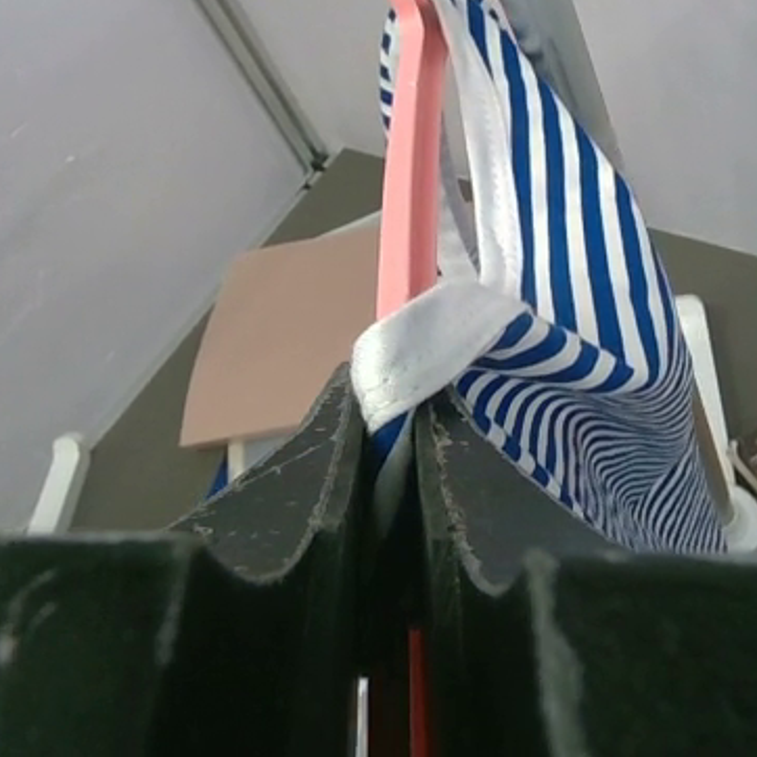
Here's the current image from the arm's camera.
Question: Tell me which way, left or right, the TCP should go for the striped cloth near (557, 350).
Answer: Should be right.

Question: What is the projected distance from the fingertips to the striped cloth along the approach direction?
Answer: About 0.005m, forward only.

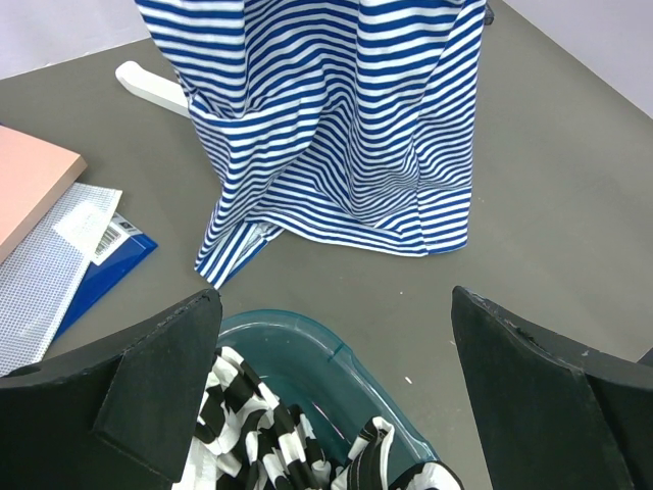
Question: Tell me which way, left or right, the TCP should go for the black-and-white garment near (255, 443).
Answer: Should be left.

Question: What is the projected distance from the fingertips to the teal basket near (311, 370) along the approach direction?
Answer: About 0.049m, forward only.

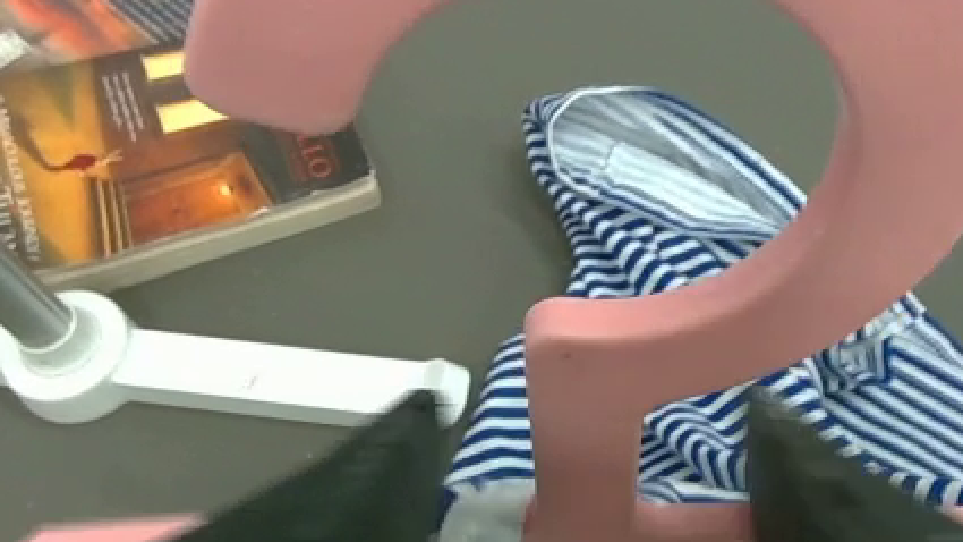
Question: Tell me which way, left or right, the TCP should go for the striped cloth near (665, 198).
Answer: Should be right.

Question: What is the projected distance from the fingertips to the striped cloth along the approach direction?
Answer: About 0.254m, forward only.

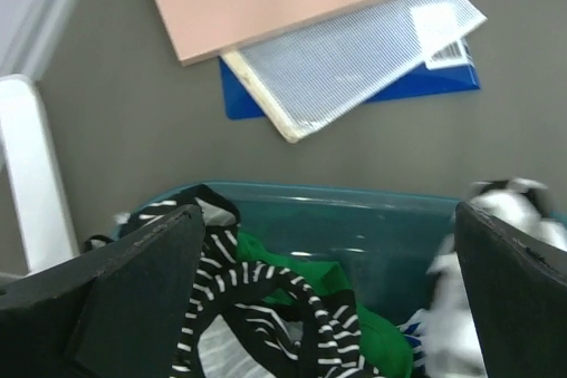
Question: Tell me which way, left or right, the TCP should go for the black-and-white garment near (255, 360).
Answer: Should be left.

